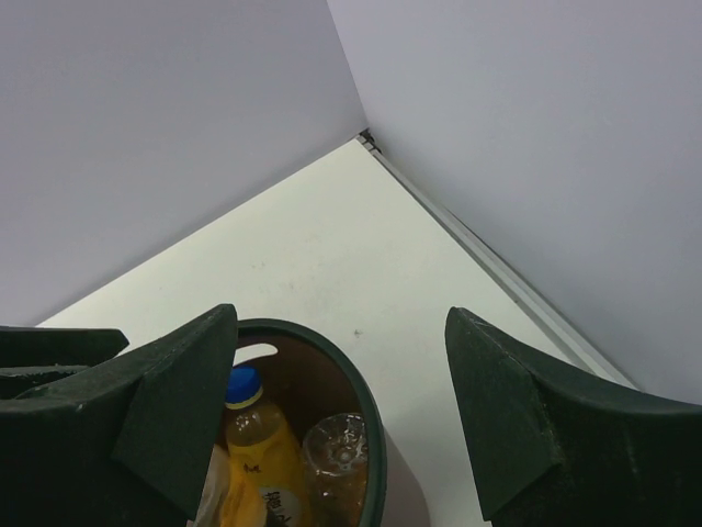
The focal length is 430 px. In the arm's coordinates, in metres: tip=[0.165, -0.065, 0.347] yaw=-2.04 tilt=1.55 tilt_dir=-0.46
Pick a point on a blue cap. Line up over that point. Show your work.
Blue cap: at (244, 387)
Where the gripper would land: (461, 499)
Error right in the image ≈ -0.128 m
Error up in the image ≈ 0.049 m
Image right, in the arm's axes = (cos(yaw), sin(yaw)) = (cos(-2.04), sin(-2.04)) = (-0.452, -0.892)
Image up, in the arm's axes = (-sin(yaw), cos(yaw)) = (0.892, -0.452)
Move = error right × image right + error up × image up = -0.128 × (-0.452, -0.892) + 0.049 × (0.892, -0.452) = (0.102, 0.092) m
Target = tip + move = (0.165, -0.065) + (0.102, 0.092) = (0.267, 0.027) m
Length of the move = √(0.102² + 0.092²) = 0.137 m
Already lined up (within 0.02 m)? 0.137 ≥ 0.02, so no
